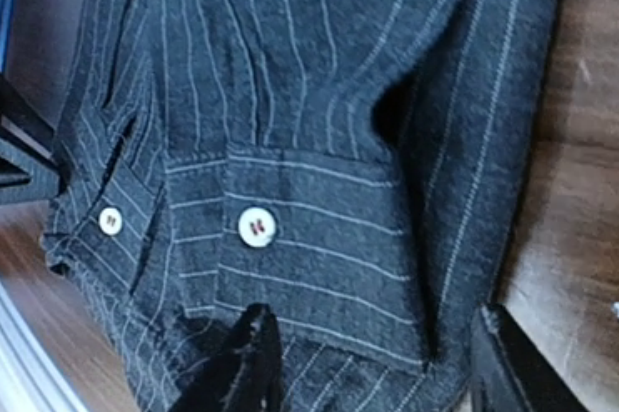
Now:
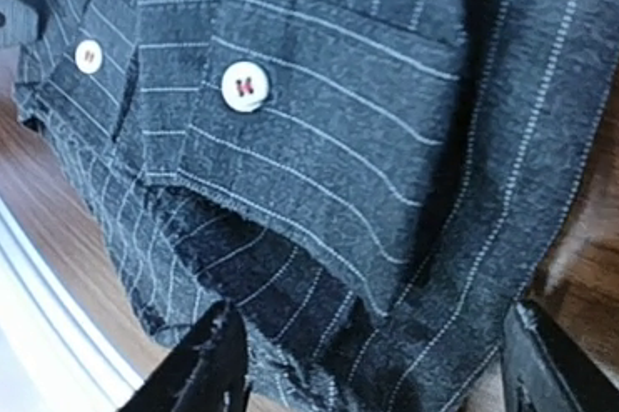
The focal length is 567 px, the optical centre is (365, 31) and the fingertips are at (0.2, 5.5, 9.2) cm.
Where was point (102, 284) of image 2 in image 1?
[121, 407]
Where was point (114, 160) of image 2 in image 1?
[131, 310]
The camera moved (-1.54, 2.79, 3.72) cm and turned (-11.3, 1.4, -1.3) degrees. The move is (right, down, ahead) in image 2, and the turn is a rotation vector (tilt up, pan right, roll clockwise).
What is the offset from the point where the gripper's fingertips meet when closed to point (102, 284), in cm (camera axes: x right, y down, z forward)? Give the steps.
In image 1: (121, 407)
Lens distortion: too large to triangulate
Estimated depth ≈ 22.1 cm
Right of the camera ≈ -12.0 cm
Down from the camera ≈ 11.5 cm
Offset = (right, down, depth) − fingertips = (-12.0, 11.5, 22.1) − (0.2, 5.5, 9.2) = (-12.2, 6.0, 12.9) cm
Between the fingers? no
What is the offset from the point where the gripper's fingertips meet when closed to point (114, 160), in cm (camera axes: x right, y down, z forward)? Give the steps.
In image 1: (131, 310)
Lens distortion: too large to triangulate
Estimated depth ≈ 17.3 cm
Right of the camera ≈ -8.4 cm
Down from the camera ≈ 4.3 cm
Offset = (right, down, depth) − fingertips = (-8.4, 4.3, 17.3) − (0.2, 5.5, 9.2) = (-8.6, -1.2, 8.1) cm
Between the fingers? no
